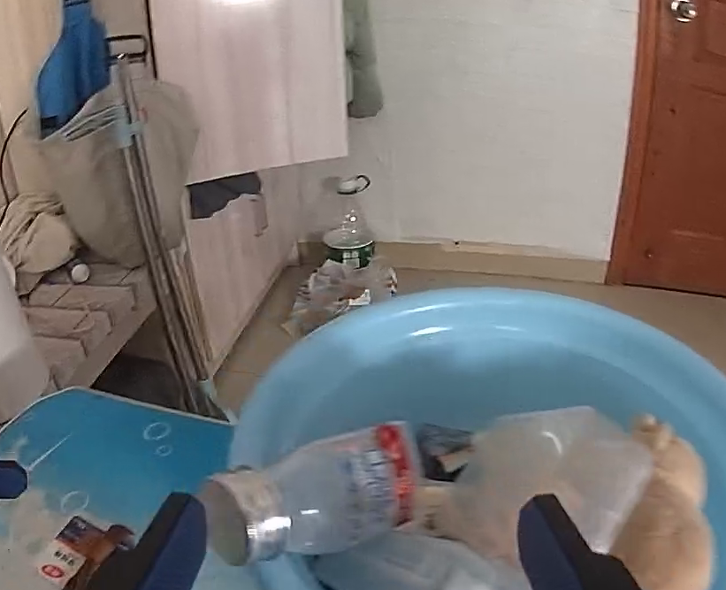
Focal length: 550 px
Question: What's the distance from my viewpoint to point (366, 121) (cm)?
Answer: It's roughly 152.0 centimeters from the lens.

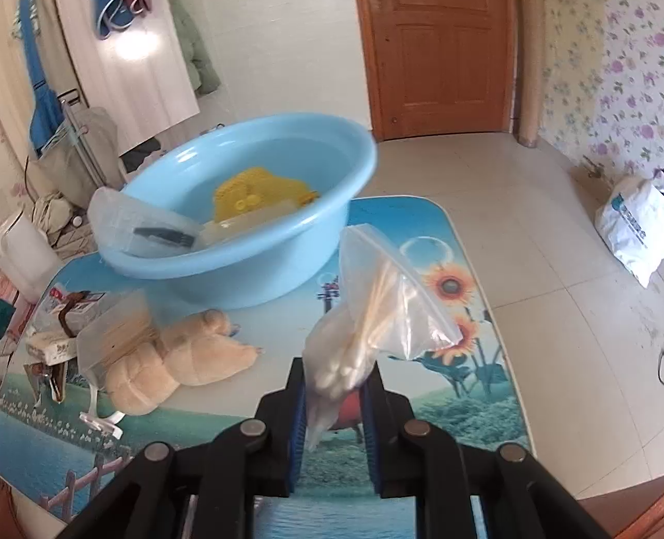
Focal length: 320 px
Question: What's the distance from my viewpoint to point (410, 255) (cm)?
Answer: It's roughly 27.7 centimeters from the lens.

